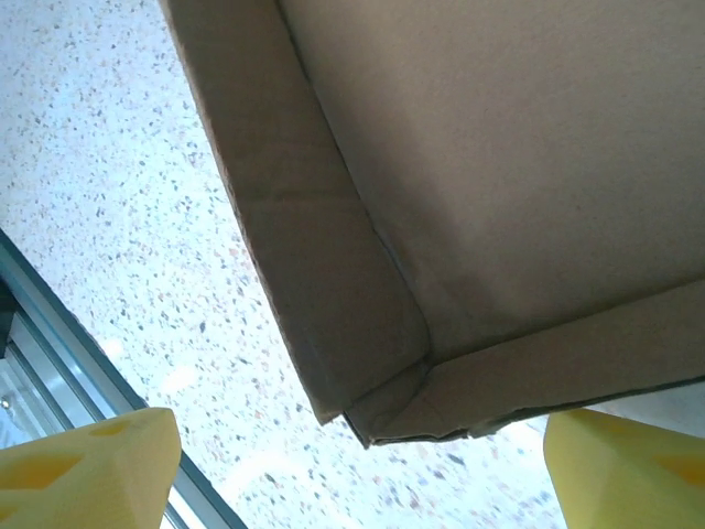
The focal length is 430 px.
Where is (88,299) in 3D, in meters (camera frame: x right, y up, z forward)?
(-0.153, -0.017, 0.247)

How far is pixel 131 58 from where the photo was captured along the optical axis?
0.704ft

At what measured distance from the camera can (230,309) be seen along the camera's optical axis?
0.188 metres

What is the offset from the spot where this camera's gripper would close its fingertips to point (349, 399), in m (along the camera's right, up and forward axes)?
(-0.002, 0.002, 0.014)

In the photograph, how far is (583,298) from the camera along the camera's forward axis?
0.119 meters

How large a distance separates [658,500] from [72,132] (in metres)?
0.299

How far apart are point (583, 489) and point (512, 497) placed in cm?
5.9

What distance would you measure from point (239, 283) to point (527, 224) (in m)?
0.117

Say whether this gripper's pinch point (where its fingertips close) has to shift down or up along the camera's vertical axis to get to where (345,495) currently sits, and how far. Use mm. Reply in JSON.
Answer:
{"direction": "down", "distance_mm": 51}

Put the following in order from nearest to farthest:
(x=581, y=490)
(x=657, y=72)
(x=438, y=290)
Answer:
(x=581, y=490)
(x=657, y=72)
(x=438, y=290)

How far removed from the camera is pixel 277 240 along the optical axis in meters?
0.113

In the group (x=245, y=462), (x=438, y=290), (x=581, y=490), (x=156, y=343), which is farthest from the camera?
(x=156, y=343)

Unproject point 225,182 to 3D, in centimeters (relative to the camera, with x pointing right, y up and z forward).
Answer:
(-3.3, 2.2, 11.1)

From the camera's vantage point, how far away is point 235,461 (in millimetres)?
191

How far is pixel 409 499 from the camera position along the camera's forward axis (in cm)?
14.8

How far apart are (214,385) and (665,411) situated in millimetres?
168

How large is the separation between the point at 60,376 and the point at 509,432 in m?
0.272

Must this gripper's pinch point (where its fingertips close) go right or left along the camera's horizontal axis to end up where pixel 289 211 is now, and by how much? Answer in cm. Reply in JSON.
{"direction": "left", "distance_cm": 2.0}

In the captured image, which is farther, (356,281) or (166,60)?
(166,60)

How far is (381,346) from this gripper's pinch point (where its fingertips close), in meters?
0.034

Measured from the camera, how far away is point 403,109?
142mm

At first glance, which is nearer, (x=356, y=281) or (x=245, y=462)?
(x=356, y=281)

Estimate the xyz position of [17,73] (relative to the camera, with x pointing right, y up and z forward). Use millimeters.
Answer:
(-217, 126, 275)

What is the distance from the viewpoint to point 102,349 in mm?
243

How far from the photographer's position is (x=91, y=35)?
0.756 ft

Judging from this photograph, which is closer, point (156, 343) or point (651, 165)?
point (651, 165)

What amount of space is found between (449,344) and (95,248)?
207mm
